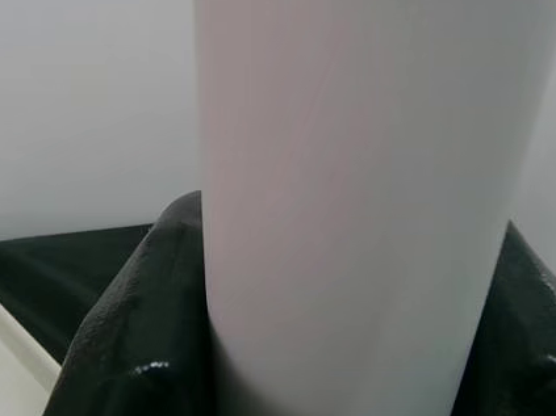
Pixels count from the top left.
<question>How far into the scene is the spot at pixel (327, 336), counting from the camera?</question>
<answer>Roughly 6 cm.</answer>
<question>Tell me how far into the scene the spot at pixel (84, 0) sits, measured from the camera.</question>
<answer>That's 45 cm.</answer>
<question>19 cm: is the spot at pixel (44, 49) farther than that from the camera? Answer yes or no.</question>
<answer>Yes</answer>
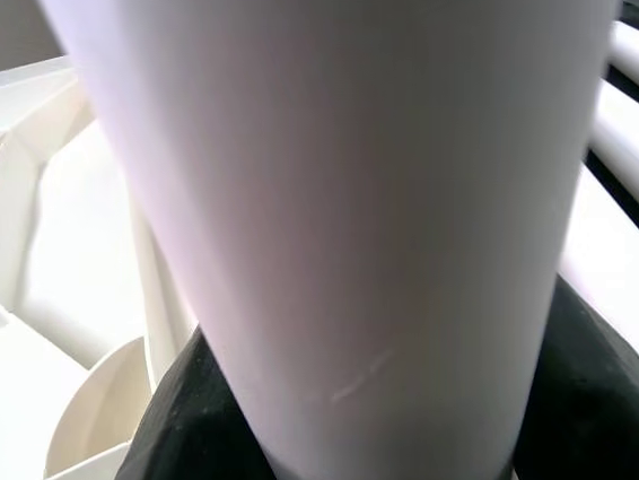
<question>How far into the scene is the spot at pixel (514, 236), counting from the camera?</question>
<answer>Roughly 5 cm.</answer>
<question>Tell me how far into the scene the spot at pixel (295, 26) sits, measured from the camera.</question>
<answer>That's 4 cm.</answer>
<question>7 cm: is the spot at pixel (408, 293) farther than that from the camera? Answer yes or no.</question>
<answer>No</answer>
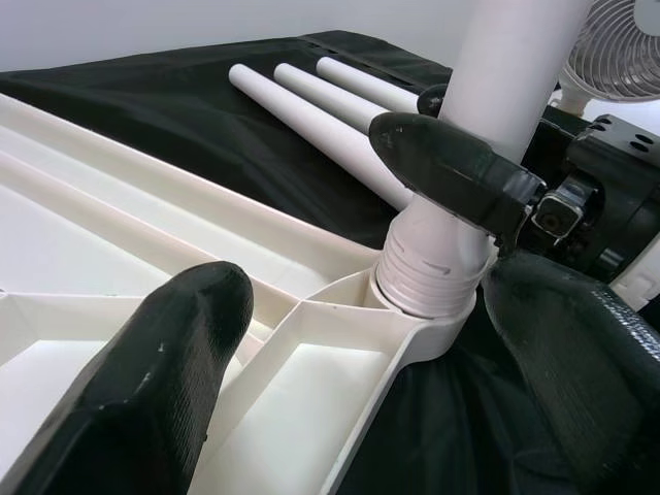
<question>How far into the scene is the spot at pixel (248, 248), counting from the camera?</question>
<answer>Roughly 26 cm.</answer>
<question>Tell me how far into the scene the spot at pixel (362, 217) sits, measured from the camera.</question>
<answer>That's 31 cm.</answer>
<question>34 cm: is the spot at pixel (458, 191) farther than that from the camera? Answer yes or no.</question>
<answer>No</answer>
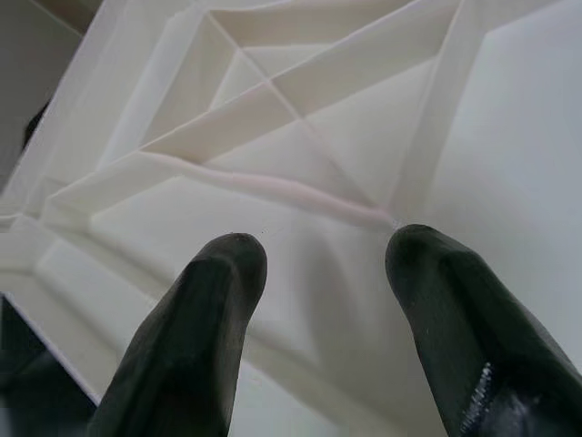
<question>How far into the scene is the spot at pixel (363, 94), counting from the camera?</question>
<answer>Roughly 15 cm.</answer>
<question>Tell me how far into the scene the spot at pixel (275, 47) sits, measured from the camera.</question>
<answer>That's 19 cm.</answer>
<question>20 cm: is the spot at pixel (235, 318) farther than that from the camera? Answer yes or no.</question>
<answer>No</answer>
